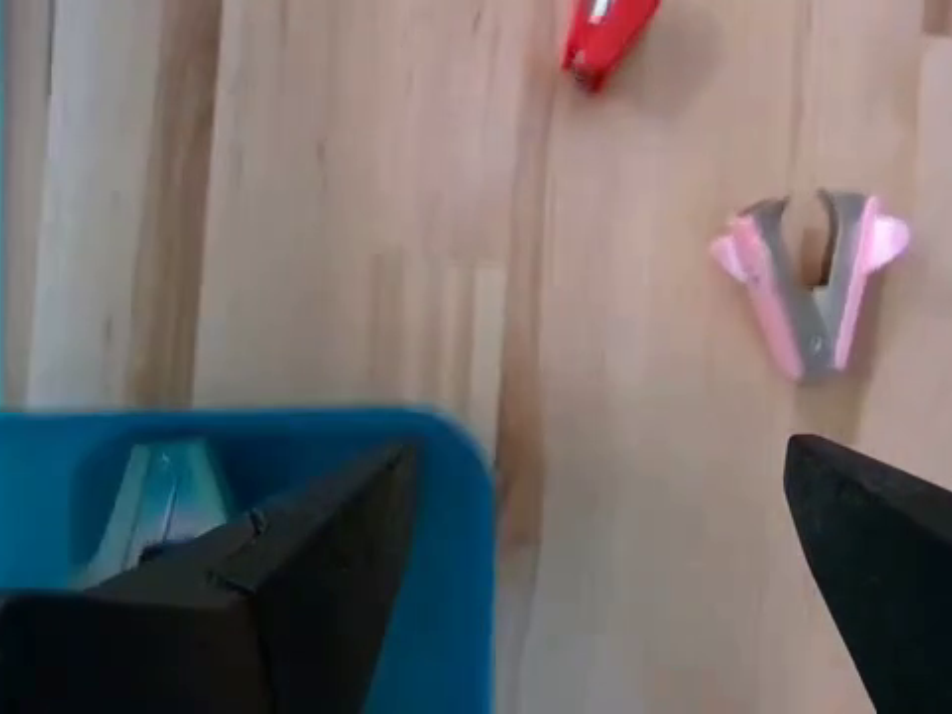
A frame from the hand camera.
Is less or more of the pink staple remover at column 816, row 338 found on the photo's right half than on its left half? more
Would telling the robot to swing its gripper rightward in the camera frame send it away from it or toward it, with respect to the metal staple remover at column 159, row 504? away from it
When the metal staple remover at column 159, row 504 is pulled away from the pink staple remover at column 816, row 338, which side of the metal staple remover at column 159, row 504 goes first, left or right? left
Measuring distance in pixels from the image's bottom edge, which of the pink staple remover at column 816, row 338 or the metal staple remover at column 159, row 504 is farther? the pink staple remover
